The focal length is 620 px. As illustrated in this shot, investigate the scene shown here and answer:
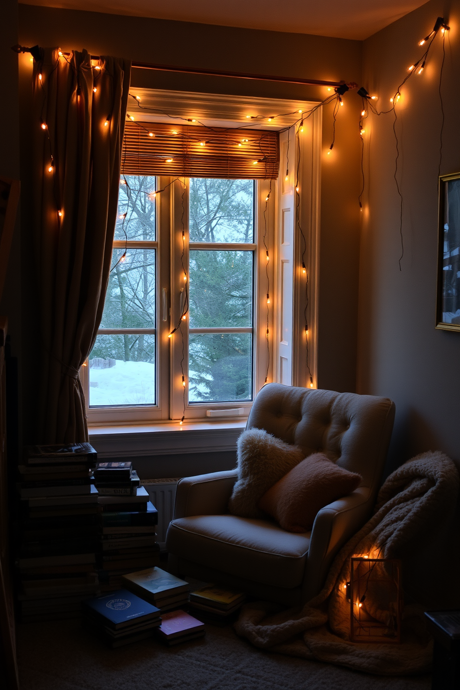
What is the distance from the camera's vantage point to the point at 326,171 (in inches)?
134

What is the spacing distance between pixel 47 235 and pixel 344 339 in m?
1.69

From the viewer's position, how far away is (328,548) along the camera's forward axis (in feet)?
8.13

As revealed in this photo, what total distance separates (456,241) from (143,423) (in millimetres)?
1887

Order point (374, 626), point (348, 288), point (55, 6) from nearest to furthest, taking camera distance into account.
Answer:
point (374, 626) → point (55, 6) → point (348, 288)

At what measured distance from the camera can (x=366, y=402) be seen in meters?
2.93

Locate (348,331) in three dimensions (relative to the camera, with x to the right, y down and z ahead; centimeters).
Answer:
(67, -7, 353)

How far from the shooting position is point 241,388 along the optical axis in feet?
12.0

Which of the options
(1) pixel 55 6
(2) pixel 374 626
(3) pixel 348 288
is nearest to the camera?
(2) pixel 374 626

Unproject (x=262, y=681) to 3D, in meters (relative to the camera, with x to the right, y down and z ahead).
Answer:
(0.12, 1.20, 2.21)

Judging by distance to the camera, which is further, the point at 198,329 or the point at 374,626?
the point at 198,329

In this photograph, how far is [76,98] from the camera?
2922 millimetres

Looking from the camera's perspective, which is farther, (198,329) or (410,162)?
(198,329)

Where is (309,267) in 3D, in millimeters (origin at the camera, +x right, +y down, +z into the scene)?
(441, -431, 3451)

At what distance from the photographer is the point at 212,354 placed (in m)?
3.61

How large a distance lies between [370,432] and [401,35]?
6.36ft

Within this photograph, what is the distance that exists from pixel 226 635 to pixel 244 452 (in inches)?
31.6

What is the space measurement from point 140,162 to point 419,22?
1.52 metres

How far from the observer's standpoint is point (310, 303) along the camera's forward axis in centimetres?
347

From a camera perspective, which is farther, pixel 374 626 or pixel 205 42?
pixel 205 42

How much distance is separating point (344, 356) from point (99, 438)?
1424 mm

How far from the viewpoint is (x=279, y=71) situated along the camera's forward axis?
3.30m

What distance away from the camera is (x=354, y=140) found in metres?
3.44
